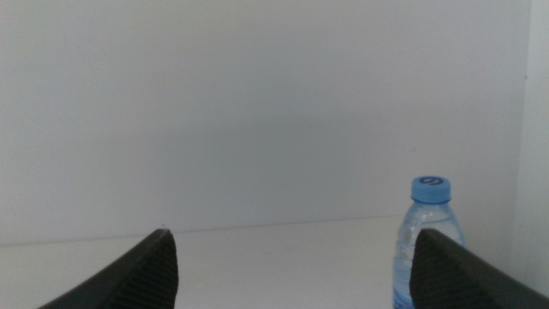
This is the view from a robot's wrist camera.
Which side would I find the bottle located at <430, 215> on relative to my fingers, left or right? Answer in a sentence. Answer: I'm going with right.
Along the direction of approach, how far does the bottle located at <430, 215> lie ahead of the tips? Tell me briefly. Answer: Approximately 0.205 metres.
